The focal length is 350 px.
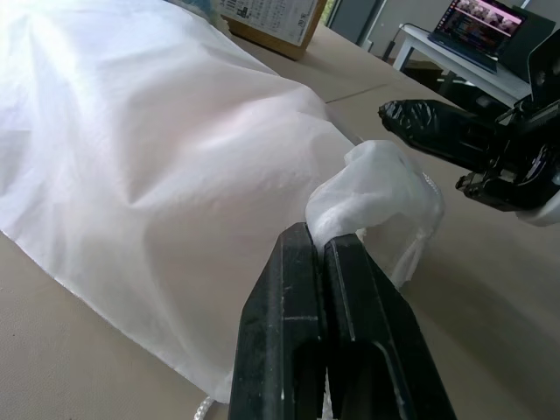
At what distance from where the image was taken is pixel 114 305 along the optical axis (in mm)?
119

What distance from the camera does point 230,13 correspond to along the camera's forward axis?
0.389 metres

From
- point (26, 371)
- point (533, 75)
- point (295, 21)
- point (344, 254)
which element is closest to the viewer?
point (344, 254)

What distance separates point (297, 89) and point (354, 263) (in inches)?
4.33

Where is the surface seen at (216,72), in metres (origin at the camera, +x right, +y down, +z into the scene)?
(-0.027, -0.058, 0.142)

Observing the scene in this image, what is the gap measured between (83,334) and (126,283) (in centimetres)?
2.4

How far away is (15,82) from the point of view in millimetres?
155

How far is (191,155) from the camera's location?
118mm

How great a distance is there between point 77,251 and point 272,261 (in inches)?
3.36

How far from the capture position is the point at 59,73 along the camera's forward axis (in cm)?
14.3

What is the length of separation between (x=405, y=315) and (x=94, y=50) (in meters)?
0.163

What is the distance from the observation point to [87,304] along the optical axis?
4.82 inches

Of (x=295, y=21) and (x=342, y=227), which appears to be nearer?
(x=342, y=227)

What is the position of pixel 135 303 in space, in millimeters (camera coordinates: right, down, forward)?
(-50, 31, 117)

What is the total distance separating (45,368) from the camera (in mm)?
106

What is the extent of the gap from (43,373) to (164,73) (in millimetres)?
114

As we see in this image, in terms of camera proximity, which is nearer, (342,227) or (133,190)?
(342,227)

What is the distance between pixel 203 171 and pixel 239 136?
2.0 centimetres

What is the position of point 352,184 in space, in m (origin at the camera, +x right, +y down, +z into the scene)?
(0.019, -0.008, 0.094)

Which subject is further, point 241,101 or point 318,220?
point 241,101

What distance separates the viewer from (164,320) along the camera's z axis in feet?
0.378

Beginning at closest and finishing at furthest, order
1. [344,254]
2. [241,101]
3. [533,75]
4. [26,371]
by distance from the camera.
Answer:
[344,254] < [26,371] < [241,101] < [533,75]

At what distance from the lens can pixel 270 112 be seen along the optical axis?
13.4 cm
